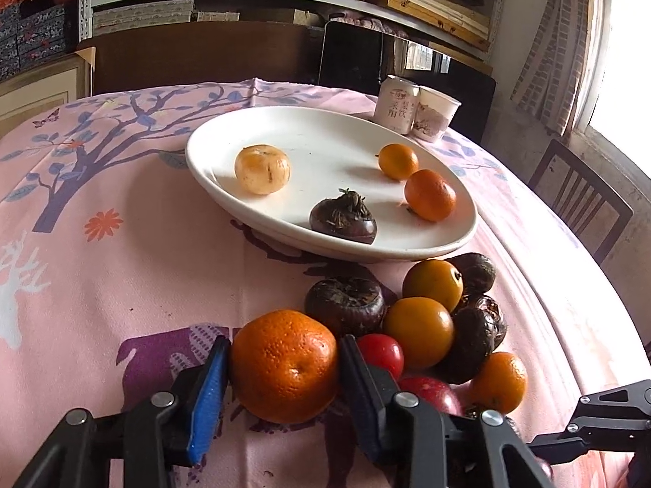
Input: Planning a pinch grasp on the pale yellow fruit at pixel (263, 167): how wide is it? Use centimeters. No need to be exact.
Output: Approx. 4 centimeters.
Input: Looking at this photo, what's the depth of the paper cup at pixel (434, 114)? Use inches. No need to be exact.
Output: Approx. 15 inches.
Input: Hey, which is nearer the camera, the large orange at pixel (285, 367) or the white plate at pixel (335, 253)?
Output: The large orange.
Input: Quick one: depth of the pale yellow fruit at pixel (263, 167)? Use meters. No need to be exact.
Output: Approx. 0.20 meters.
